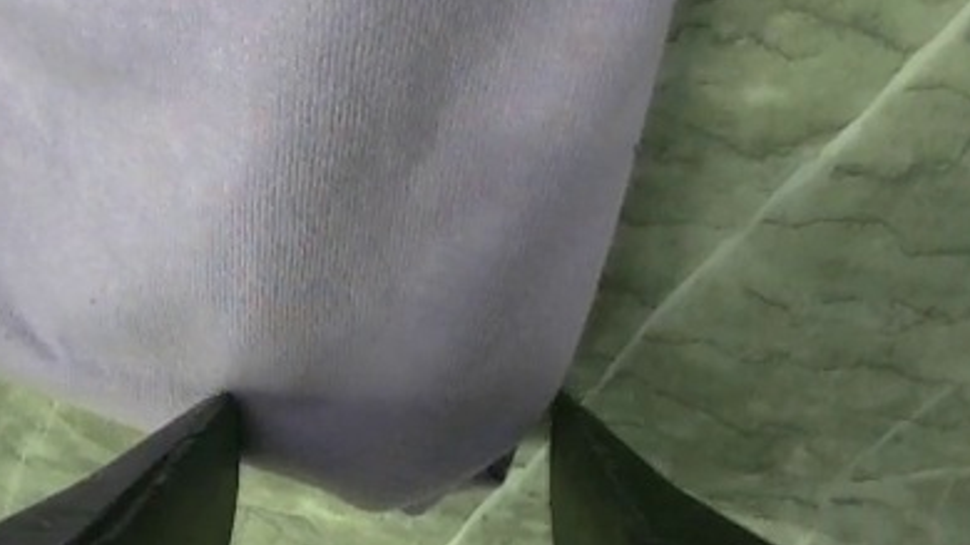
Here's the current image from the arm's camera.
Please say distance from gripper finger tip until the lavender cloth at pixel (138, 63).
=> 63 mm
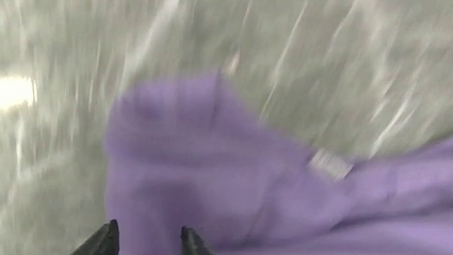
Please say distance from gripper finger tip until the lavender cloth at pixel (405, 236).
=> 149 mm
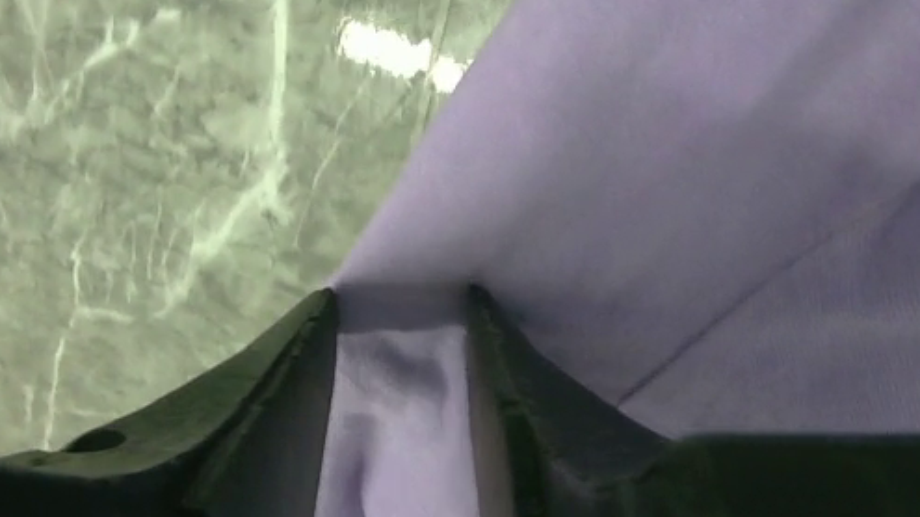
Please say distance from gripper finger tip until the lavender cloth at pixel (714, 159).
=> 67 mm
